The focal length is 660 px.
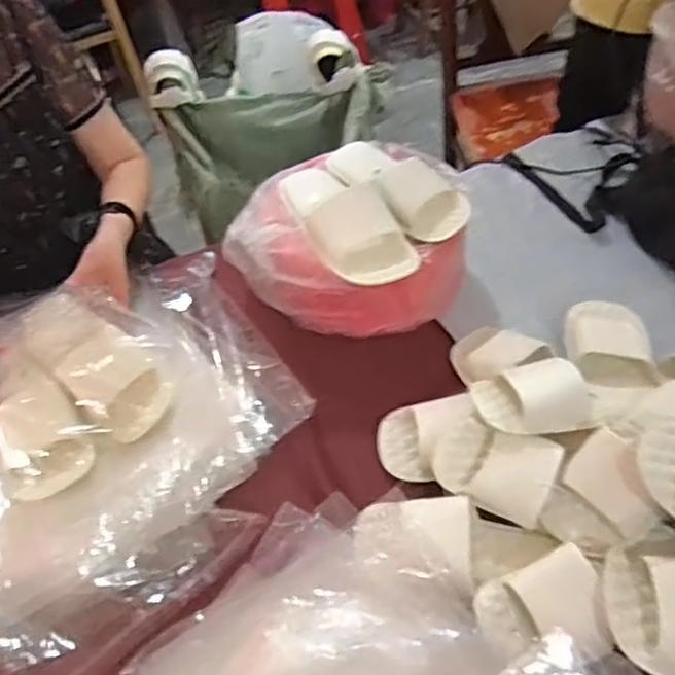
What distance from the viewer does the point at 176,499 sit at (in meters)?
0.704

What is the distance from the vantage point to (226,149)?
4.414 feet

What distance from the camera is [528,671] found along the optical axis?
0.537 meters

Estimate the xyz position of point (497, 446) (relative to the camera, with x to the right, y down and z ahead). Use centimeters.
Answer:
(16.5, 11.2, 67.7)

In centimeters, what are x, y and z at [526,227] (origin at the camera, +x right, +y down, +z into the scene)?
(27.8, -16.2, 96.9)

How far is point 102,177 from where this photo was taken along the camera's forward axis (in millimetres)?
1005

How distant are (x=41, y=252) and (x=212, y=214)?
1.076ft

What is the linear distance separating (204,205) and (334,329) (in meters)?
0.499

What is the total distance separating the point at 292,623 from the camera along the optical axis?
0.621 meters

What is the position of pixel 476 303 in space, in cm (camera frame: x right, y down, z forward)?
(19.4, -4.8, 91.6)

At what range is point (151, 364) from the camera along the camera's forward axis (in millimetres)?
776

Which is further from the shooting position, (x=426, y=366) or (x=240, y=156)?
(x=240, y=156)

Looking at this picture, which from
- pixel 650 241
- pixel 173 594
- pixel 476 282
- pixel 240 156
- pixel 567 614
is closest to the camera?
pixel 567 614

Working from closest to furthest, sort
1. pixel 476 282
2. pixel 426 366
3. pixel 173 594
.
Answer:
pixel 173 594 < pixel 426 366 < pixel 476 282

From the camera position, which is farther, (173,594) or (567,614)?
(173,594)

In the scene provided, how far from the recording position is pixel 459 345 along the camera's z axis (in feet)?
2.770

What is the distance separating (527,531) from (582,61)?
79.8cm

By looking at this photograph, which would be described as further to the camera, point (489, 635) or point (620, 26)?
point (620, 26)

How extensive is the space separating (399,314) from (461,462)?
0.702 ft

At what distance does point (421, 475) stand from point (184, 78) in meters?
0.939

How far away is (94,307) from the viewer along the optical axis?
83.3 centimetres

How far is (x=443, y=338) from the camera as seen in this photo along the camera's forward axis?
0.868 metres

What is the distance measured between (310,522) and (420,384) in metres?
0.236
